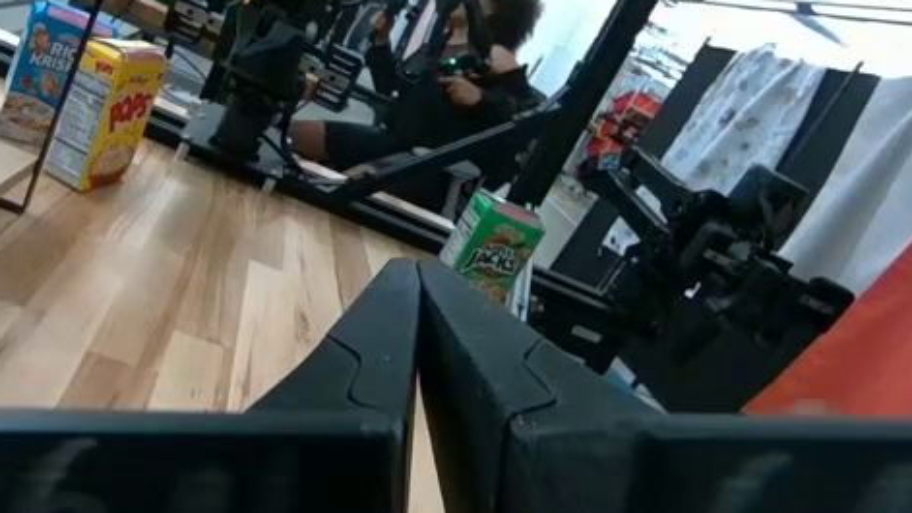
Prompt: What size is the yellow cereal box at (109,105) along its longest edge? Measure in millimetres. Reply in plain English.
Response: Along its longest axis, the yellow cereal box at (109,105) measures 134 mm.

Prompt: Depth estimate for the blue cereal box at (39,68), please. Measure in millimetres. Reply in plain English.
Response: Along the camera's viewing axis, the blue cereal box at (39,68) is 553 mm out.

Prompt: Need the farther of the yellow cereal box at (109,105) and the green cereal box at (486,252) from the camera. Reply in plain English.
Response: Of the pair the yellow cereal box at (109,105) and the green cereal box at (486,252), the one farther out is the green cereal box.

